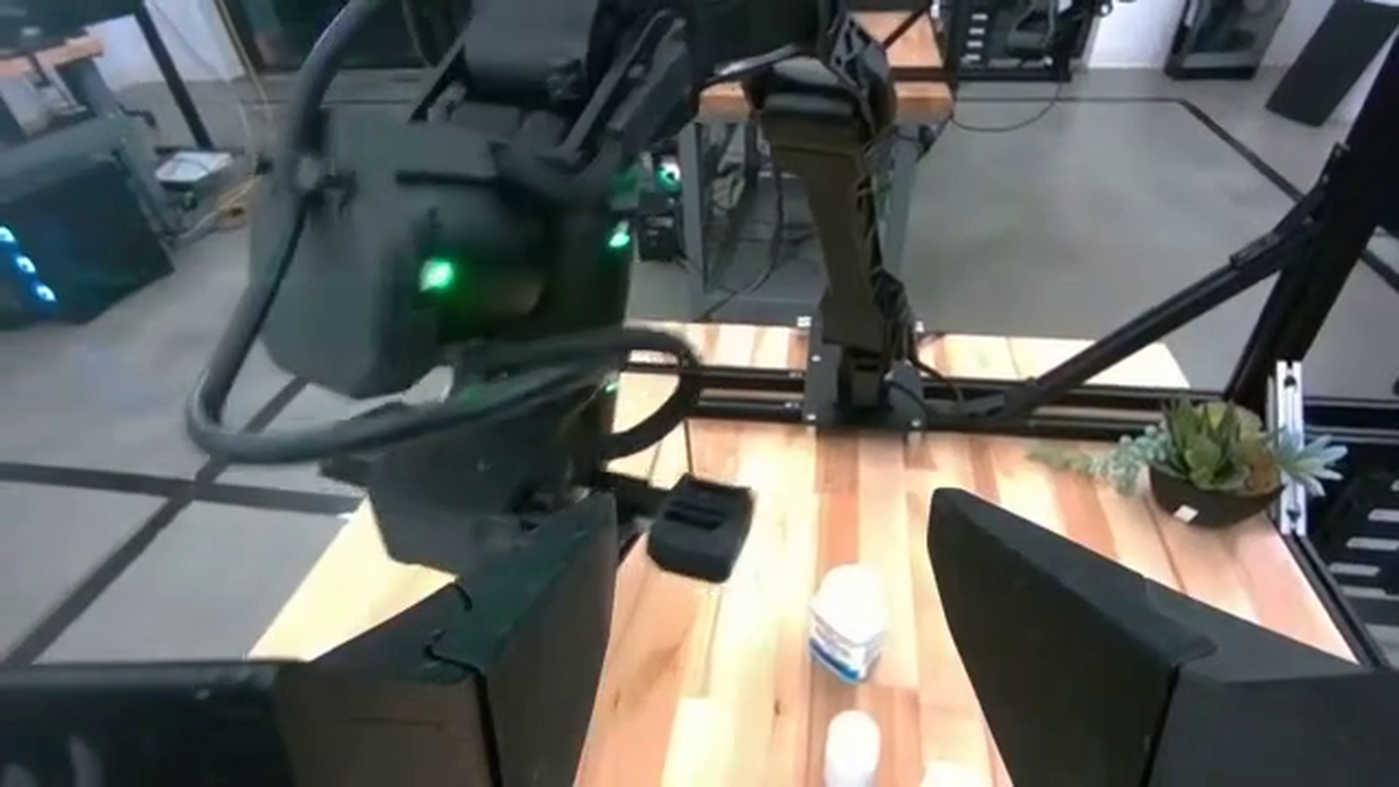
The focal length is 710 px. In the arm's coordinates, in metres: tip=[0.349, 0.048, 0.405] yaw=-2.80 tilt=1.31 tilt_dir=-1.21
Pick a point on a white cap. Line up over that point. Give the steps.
White cap: pixel (853, 735)
Spot straight below the gripper: below the image
Gap right in the image: about 0.065 m
Gap up in the image: about 0.163 m
Image right, in the arm's axes = (cos(yaw), sin(yaw)) = (cos(-2.80), sin(-2.80)) = (-0.942, -0.335)
Image up, in the arm's axes = (-sin(yaw), cos(yaw)) = (0.335, -0.942)
Move = gap right * image right + gap up * image up = 0.065 * (-0.942, -0.335) + 0.163 * (0.335, -0.942) = (-0.007, -0.175) m
New position = tip + move = (0.349, 0.048) + (-0.007, -0.175) = (0.342, -0.127) m
Length of the move = sqrt((-0.007)^2 + (-0.175)^2) = 0.175 m
Already lined up (within 0.02 m)? 0.175 >= 0.02, so no
